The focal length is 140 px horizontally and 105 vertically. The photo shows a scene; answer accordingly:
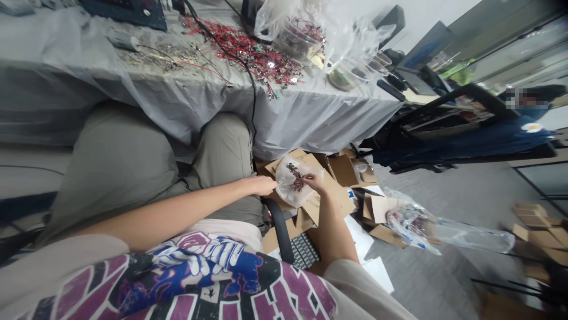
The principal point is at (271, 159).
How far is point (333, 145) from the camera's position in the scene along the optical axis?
0.88 metres

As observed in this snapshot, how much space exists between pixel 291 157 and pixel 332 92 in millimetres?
484

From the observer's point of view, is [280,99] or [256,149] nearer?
[280,99]

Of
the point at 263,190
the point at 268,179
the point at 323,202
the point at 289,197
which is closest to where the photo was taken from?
the point at 263,190

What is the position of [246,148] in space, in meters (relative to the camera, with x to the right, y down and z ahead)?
(-0.082, -0.046, 0.460)

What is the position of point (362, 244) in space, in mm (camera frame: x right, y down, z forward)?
(681, 849, 1052)

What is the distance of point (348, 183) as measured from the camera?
3.444ft

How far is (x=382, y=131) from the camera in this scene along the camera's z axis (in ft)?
3.08

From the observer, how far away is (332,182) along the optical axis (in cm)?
85.3

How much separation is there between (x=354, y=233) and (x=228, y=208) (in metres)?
1.18

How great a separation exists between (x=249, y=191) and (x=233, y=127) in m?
0.26

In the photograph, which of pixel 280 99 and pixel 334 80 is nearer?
pixel 280 99

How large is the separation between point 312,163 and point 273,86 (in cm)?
63.6

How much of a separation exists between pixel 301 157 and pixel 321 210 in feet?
1.53

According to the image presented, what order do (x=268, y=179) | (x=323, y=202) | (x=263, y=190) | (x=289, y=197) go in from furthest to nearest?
1. (x=289, y=197)
2. (x=323, y=202)
3. (x=268, y=179)
4. (x=263, y=190)

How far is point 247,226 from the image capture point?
0.34m

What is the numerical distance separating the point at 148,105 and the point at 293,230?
36.38 inches

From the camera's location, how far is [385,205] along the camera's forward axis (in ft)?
3.81

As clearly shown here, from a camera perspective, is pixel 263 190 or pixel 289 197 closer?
pixel 263 190

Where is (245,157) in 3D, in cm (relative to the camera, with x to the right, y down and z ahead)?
(-8.2, -0.9, 44.1)

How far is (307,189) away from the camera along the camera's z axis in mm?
720

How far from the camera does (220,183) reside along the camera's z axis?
0.36 meters

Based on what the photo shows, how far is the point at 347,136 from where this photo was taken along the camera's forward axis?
817 mm
